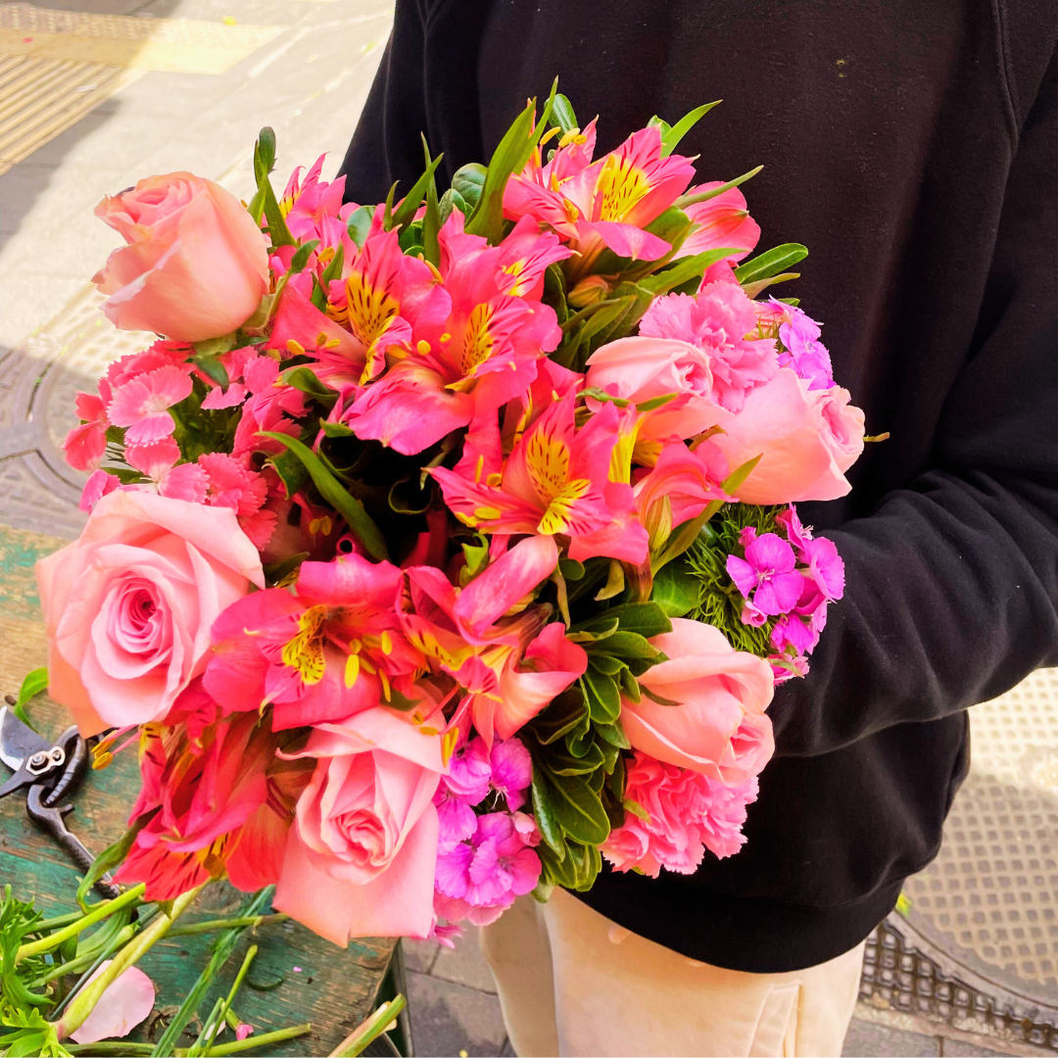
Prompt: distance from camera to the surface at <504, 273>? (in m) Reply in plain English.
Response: 0.482 meters.

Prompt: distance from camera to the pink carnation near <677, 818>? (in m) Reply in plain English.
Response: 0.553 meters.

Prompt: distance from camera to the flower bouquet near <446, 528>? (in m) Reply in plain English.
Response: 0.504 meters.

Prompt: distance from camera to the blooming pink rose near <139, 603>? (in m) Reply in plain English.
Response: 0.467 meters.

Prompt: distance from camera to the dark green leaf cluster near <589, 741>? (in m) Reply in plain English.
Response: 0.518 meters.

